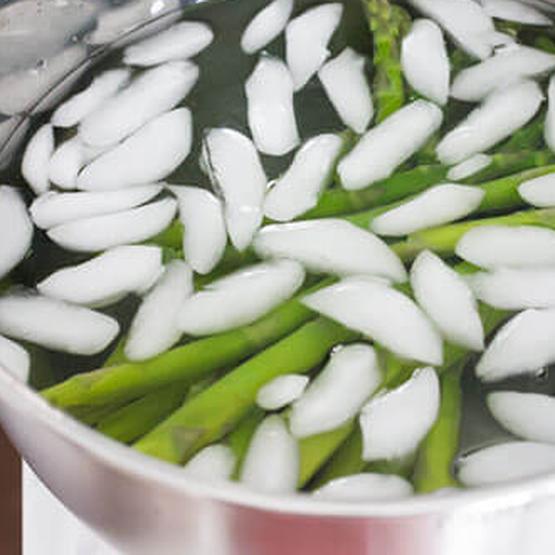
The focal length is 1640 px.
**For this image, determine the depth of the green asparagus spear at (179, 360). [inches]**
15.8in or so.

